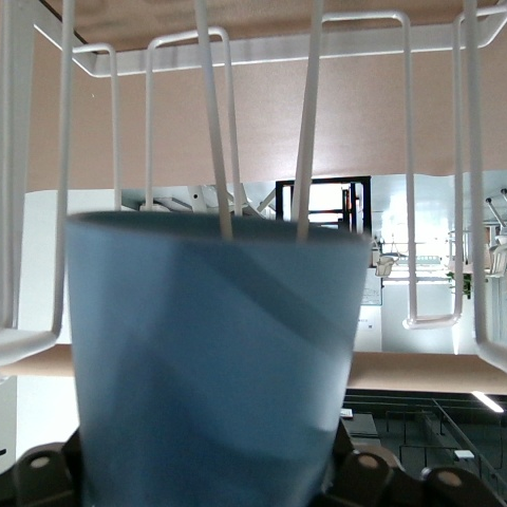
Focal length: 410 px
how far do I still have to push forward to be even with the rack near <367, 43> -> 71 mm
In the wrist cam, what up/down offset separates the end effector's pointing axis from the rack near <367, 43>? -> 173 mm up
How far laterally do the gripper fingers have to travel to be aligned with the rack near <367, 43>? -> 77 mm right
